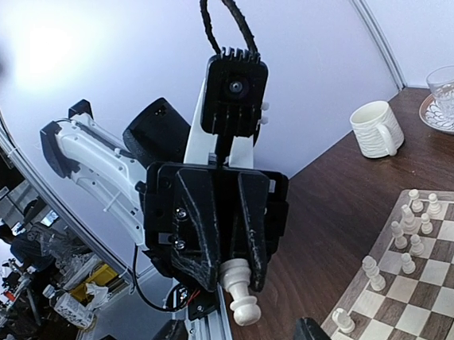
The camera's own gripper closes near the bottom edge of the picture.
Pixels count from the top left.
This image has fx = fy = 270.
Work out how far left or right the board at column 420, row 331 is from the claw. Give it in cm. right by 18.2 cm
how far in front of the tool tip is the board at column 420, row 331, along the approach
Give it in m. 0.063 m
